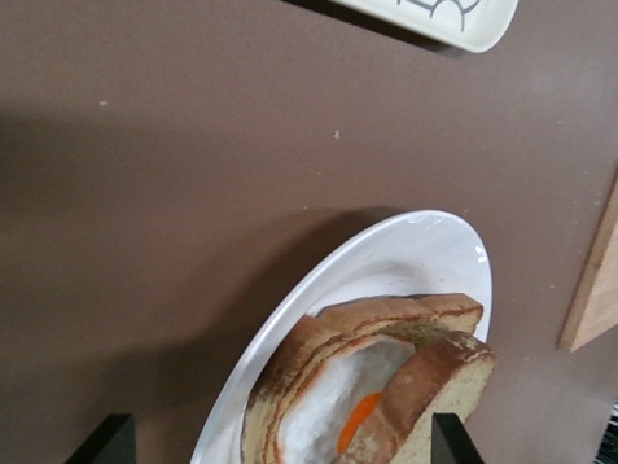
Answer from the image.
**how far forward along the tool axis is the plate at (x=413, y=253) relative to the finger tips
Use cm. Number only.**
9.5

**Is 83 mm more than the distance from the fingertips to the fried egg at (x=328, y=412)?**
Yes.

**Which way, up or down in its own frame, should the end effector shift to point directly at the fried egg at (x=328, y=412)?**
down

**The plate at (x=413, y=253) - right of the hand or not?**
Yes.

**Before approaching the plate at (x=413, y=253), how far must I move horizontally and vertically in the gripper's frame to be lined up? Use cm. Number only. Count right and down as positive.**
5.9, -4.4

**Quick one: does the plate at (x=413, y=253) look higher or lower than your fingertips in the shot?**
Higher.

